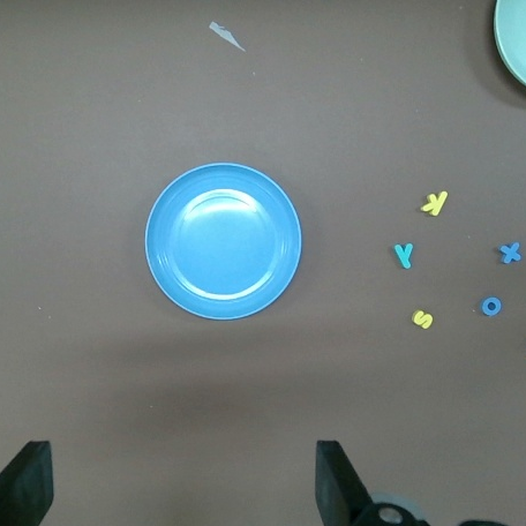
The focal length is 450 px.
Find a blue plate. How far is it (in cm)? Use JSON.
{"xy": [224, 235], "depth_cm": 58.0}
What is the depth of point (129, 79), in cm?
56.6
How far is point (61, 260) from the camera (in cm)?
59.3
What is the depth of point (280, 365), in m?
0.607
